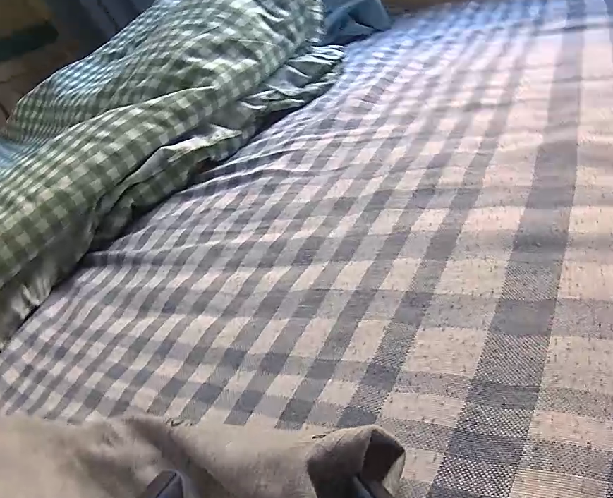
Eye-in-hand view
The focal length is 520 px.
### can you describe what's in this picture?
a bed or similar surface is covered with a grey and cream checked sheet, with a rumpled green and white checked cloth bunched up on the left. a plain beige-brown cloth is at the bottom, with dark gripper tips just showing at the edge. there's also a bit of blue fabric near the top.

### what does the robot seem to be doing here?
it looks like it's handling a piece of cloth on a bed, maybe to fold or tidy it.

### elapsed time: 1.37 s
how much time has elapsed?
1.37 seconds have elapsed.

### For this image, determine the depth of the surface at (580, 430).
161 millimetres.

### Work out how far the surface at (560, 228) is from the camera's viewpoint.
259 millimetres.

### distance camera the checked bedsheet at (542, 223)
270 millimetres.

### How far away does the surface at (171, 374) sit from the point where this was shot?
293 millimetres.

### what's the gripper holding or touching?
a beige-brown cloth, it seems

